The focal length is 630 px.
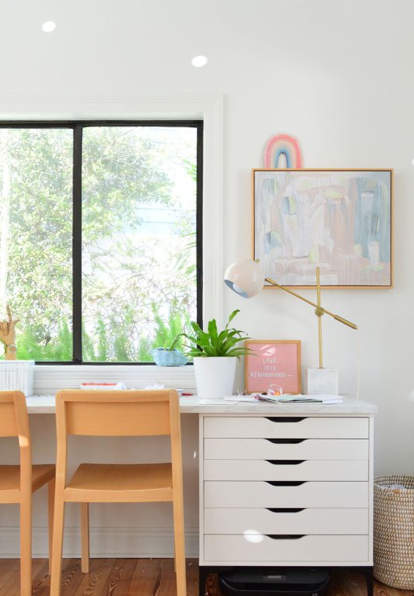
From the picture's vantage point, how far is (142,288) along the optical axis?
319cm

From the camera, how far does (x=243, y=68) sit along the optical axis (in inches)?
119

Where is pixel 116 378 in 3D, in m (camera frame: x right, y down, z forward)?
(-0.44, 0.39, 3.01)

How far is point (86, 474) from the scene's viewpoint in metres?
2.51

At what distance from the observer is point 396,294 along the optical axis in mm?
2987

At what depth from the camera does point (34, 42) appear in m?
3.07

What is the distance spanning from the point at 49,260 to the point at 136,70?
103 centimetres

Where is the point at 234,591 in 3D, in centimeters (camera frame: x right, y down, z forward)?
(11, 115, 243)

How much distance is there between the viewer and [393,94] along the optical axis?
301 cm

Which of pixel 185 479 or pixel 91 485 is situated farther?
pixel 185 479

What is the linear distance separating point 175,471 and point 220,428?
274mm

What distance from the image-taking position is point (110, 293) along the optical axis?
3197 millimetres

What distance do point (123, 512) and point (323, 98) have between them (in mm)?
2197

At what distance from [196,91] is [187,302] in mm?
1031

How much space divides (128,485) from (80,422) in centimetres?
30

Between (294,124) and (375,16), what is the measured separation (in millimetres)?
640

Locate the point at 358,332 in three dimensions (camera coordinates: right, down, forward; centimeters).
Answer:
(72, 17, 298)

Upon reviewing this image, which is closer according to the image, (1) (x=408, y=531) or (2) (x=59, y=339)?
(1) (x=408, y=531)

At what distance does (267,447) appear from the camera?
2.50 m

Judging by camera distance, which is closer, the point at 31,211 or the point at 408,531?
the point at 408,531

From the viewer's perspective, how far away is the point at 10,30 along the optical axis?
3.08 meters
